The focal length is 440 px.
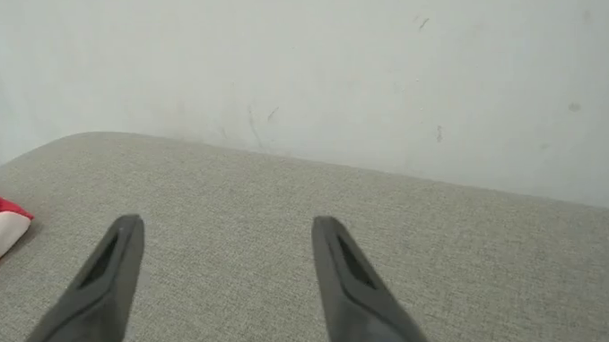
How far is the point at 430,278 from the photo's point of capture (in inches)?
12.06

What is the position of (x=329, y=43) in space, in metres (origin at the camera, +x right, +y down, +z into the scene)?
(0.029, -0.157, 0.556)

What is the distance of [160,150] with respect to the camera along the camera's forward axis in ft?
1.75

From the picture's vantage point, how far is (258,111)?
65.4 cm

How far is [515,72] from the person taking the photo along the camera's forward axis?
48.6 centimetres

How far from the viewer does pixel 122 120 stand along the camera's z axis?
0.81m

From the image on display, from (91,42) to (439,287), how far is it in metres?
0.71

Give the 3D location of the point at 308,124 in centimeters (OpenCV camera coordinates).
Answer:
(0.4, -6.4, 62.6)

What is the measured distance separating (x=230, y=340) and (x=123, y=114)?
647 millimetres

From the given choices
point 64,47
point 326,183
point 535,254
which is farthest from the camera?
point 64,47

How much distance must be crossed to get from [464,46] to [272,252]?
0.31 meters

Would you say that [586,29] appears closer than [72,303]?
No

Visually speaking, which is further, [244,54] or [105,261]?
[244,54]

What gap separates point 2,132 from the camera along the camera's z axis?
1.06 meters

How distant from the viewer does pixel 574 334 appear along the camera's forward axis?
0.27 meters

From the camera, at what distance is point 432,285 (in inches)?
11.87

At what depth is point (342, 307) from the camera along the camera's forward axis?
86mm

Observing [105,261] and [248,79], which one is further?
[248,79]

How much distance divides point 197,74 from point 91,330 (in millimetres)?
638

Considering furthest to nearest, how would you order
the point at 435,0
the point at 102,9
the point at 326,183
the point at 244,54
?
1. the point at 102,9
2. the point at 244,54
3. the point at 435,0
4. the point at 326,183

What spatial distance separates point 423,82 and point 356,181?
6.45 inches

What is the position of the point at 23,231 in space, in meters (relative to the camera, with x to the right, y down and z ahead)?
(-0.245, 0.053, 0.354)

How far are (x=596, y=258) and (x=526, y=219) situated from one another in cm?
5.7
